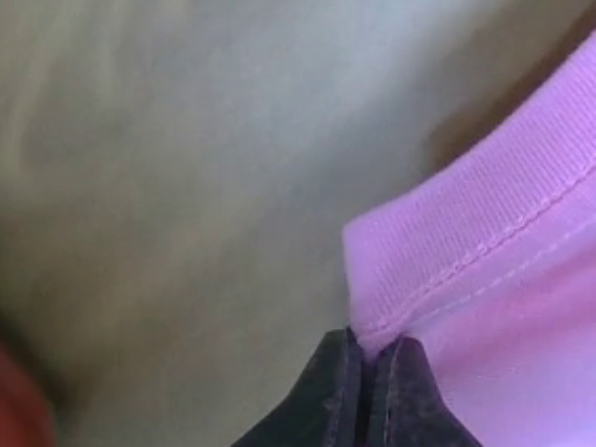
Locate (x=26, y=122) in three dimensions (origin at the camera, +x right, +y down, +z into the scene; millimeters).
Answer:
(-60, -22, 193)

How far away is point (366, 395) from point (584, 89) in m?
0.069

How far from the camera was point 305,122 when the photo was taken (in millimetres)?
174

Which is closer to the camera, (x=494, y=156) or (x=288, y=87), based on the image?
(x=494, y=156)

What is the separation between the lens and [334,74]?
169 millimetres

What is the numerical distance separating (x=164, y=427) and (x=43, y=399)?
30mm

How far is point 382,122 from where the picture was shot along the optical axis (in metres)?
0.170

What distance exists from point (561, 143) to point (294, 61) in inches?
2.30

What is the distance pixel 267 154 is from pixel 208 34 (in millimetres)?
27

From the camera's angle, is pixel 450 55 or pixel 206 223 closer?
pixel 450 55

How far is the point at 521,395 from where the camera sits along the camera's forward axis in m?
0.169

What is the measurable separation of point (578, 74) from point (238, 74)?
7.0 centimetres

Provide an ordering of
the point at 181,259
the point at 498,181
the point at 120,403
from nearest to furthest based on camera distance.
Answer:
the point at 498,181
the point at 181,259
the point at 120,403

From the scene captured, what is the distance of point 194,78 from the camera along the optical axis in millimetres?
178

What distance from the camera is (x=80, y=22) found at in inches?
7.11

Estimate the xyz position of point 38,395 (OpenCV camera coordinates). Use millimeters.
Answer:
(-62, 41, 205)

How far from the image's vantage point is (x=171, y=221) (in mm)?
192

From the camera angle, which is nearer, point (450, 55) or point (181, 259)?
point (450, 55)

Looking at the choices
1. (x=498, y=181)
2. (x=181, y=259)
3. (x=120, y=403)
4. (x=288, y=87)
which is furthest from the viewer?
(x=120, y=403)

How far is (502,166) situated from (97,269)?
0.103 metres

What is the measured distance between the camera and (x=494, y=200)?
14.4cm

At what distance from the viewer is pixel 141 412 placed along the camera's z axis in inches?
8.40

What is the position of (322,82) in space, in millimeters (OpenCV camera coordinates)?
(5, -29, 170)
